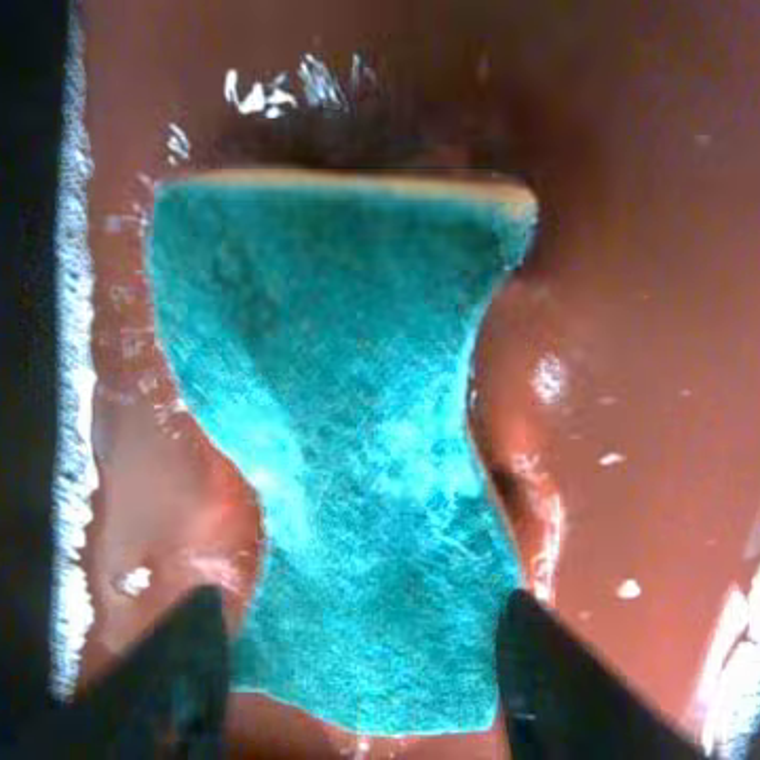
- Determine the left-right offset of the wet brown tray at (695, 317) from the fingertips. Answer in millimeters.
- The left-right offset of the wet brown tray at (695, 317) with respect to the end effector is 68 millimeters right.
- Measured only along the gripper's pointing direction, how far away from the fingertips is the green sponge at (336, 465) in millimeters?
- The remaining forward travel before the fingers are even with the green sponge at (336, 465) is 31 millimeters.
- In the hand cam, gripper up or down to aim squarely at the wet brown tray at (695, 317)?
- The gripper, to aim squarely at the wet brown tray at (695, 317), must move in the image up.
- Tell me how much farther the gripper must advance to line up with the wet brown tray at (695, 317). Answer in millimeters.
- In the pointing direction, the distance still to close between the jaws and the wet brown tray at (695, 317) is 58 millimeters.
